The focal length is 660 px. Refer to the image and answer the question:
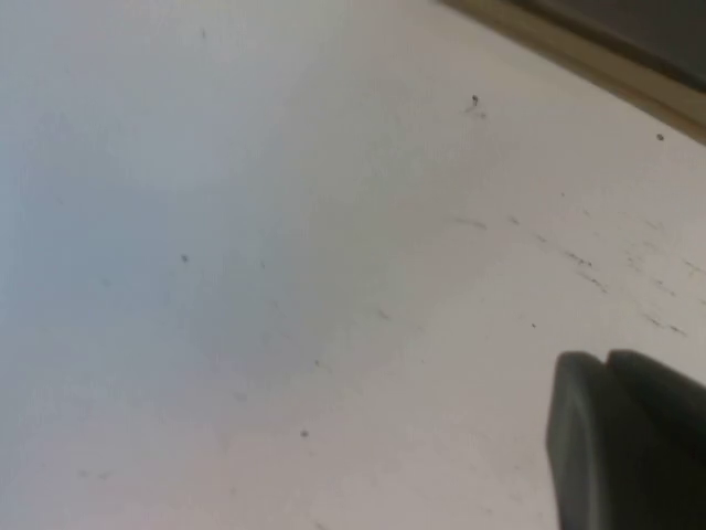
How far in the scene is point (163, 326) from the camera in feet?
1.23

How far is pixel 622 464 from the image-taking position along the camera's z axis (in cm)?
4.8

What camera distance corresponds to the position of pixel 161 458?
0.35 m

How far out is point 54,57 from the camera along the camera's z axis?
0.45m

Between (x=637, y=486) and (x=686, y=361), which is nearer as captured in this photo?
(x=637, y=486)

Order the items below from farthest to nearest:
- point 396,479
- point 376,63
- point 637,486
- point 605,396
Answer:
point 376,63, point 396,479, point 605,396, point 637,486

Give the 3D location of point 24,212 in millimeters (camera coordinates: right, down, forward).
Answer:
(-195, -37, 412)

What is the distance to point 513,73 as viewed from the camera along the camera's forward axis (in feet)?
1.30

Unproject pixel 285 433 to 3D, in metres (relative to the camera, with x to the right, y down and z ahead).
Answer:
(-0.030, 0.083, 0.344)

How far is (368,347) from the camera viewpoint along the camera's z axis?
0.35m

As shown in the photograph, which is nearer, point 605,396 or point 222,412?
point 605,396

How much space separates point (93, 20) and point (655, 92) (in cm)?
36.0

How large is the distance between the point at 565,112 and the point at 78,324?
30.2 cm

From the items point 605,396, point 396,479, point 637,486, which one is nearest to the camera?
point 637,486

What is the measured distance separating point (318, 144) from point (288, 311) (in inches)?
4.13

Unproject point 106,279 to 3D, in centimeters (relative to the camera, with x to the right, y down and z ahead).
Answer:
(-13.8, 0.4, 38.8)

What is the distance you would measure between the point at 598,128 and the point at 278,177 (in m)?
0.18

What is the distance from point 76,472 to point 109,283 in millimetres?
105

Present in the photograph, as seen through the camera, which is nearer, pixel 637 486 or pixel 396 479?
pixel 637 486

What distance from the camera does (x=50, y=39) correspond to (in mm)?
458

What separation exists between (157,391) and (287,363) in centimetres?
7.2

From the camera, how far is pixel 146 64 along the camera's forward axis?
0.44 meters

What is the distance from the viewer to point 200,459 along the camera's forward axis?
1.135 feet
